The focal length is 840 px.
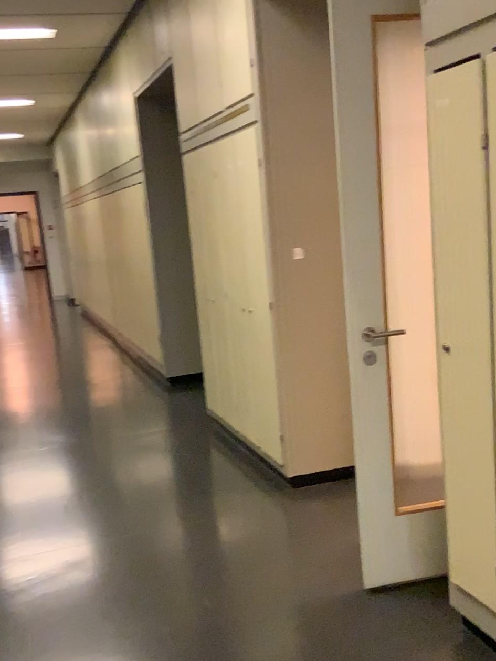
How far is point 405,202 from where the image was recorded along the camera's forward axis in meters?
3.16

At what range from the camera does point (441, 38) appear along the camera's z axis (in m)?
2.38

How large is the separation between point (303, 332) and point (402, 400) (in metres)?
1.36

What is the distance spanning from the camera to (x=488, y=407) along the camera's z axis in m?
2.36

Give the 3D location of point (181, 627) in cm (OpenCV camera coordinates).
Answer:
(-24, 105, 291)

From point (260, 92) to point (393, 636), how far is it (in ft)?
8.12

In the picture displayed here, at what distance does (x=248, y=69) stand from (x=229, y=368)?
1.69m

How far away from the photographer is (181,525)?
3900 mm

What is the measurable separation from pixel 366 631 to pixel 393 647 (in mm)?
142

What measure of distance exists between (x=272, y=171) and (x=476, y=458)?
2084mm

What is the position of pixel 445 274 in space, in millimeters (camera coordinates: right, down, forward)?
(582, -166, 2478)

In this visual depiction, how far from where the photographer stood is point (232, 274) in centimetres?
448

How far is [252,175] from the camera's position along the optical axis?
4.05m

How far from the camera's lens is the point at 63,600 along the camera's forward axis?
3.20m

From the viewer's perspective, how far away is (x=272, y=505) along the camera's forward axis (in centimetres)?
408

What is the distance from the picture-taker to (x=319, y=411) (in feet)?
14.1

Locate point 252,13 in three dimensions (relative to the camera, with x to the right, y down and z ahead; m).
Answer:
(0.02, -1.43, 3.88)
